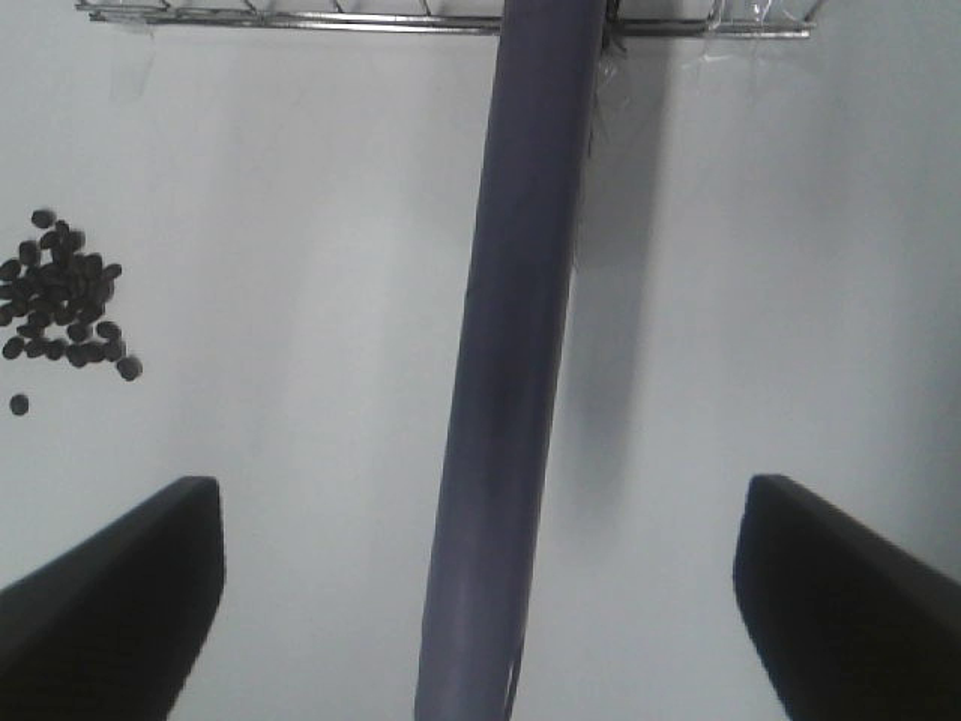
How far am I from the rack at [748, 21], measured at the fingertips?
25.5cm

